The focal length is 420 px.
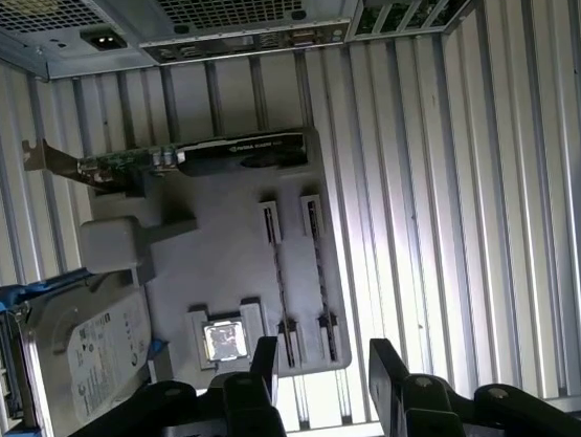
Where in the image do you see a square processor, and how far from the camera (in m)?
[223,339], 0.355 m

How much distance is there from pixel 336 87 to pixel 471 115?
0.392 feet

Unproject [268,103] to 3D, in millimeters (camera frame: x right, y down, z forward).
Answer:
(-19, -99, 357)

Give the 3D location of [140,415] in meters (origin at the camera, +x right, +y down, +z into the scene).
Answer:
(-0.033, 0.044, 0.092)

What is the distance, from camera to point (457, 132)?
1.167ft

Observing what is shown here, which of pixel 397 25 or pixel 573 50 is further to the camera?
pixel 573 50

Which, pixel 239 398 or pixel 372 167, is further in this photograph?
pixel 372 167

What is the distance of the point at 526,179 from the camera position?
35.8 centimetres

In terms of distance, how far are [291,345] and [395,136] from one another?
0.20m

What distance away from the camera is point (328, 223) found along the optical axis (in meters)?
0.36

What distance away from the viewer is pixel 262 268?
1.182 ft

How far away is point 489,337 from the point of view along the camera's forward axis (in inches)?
14.50

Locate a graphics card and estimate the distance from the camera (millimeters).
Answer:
[196,153], 283 millimeters

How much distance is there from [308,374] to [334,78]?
0.26 metres

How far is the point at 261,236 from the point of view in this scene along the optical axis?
358 mm

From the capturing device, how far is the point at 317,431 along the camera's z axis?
37.8 cm

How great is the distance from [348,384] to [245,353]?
0.326 ft

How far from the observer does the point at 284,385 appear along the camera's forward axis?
14.76 inches

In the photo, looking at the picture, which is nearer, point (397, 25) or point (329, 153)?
point (397, 25)
